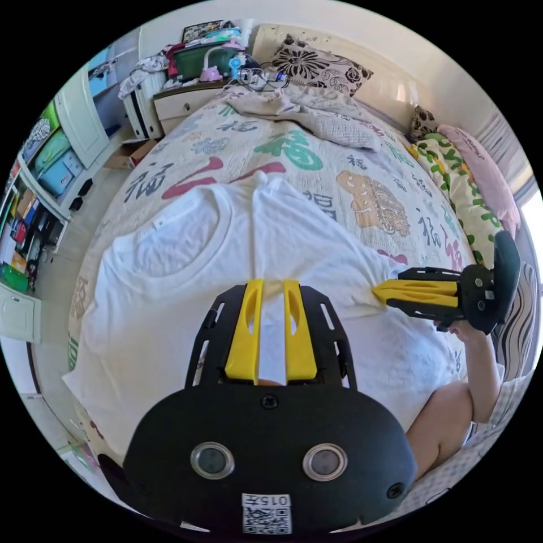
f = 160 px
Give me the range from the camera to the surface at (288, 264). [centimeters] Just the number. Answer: 17.5
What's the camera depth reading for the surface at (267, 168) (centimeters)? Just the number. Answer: 21.6
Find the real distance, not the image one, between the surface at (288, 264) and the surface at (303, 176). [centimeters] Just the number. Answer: 16.3
